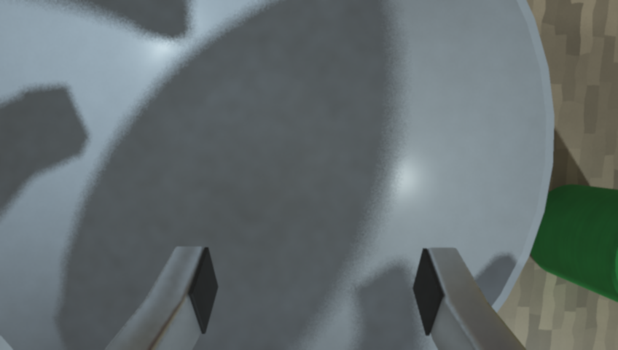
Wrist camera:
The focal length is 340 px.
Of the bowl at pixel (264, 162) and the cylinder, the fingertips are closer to the bowl.
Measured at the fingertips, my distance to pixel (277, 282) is 6 cm.
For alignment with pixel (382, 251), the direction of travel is right.
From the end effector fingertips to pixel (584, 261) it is 14 cm.
